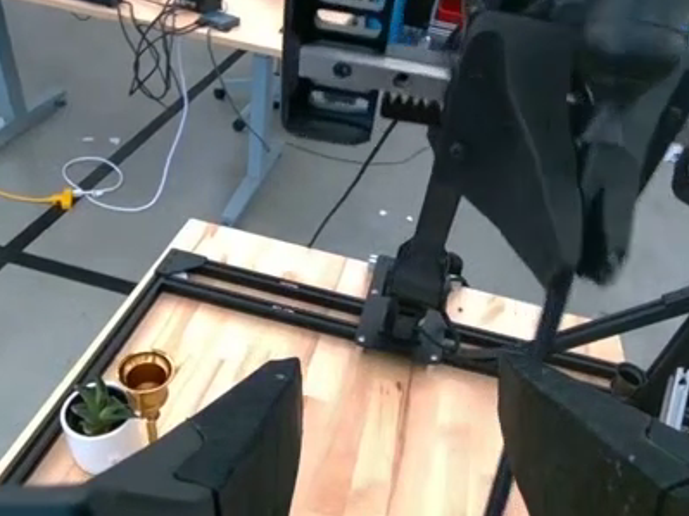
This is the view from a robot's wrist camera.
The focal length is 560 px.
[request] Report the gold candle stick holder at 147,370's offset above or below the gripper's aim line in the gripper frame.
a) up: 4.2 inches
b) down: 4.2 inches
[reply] b)
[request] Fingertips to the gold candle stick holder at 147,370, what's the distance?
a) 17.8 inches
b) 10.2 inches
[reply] b)
